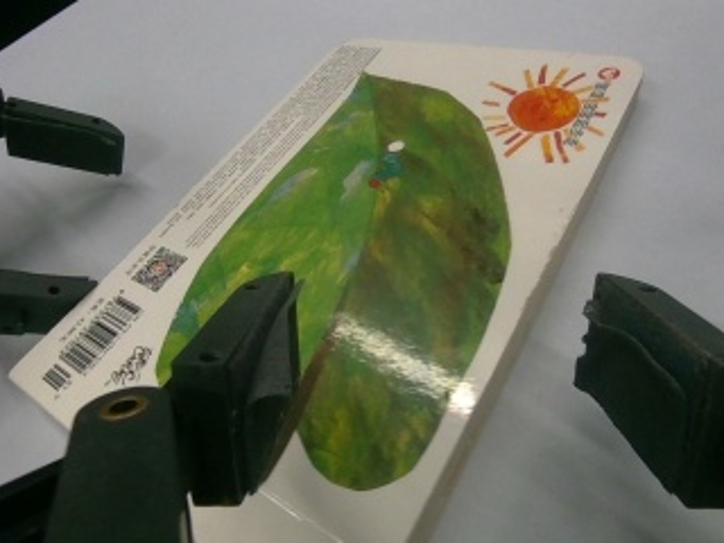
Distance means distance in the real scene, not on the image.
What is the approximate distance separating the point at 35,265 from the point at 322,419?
0.162 metres

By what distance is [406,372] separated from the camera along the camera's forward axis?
123mm

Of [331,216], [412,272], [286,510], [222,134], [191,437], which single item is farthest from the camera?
[222,134]

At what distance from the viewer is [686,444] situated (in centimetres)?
6.5

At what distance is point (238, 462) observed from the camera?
0.069 meters

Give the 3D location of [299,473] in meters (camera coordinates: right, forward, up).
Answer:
(-0.015, 0.118, -0.048)

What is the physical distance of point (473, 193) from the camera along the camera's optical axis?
0.149 metres

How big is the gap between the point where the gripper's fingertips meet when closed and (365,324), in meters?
0.029

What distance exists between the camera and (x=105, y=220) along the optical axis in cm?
21.9

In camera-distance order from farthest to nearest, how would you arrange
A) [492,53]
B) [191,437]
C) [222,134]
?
[222,134] > [492,53] > [191,437]

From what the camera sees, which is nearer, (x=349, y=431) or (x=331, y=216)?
(x=349, y=431)

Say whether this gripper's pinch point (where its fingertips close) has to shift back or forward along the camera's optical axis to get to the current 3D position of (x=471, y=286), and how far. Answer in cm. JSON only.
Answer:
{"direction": "forward", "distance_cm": 2.1}

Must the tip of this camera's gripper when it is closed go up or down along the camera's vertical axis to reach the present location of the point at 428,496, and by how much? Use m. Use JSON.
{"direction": "down", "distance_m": 0.043}

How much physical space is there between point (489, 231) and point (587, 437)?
6.1cm

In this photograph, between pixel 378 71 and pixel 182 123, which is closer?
pixel 378 71

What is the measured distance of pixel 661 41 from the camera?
0.564 ft

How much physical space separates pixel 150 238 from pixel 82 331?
3.8 centimetres

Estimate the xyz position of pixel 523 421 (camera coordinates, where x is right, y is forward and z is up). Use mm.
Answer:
(38, 113, -36)

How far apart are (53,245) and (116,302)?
0.078 meters

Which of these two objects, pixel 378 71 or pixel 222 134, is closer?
pixel 378 71

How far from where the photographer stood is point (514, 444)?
0.365 feet

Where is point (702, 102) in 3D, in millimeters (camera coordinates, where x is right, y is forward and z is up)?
(110, 150, 54)

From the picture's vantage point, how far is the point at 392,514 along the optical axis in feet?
0.353

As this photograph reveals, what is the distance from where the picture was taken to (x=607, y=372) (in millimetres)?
83

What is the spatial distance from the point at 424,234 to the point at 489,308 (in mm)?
31

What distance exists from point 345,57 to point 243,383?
0.182 metres

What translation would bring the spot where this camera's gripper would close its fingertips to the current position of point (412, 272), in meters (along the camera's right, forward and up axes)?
(-0.002, 0.028, 0.006)
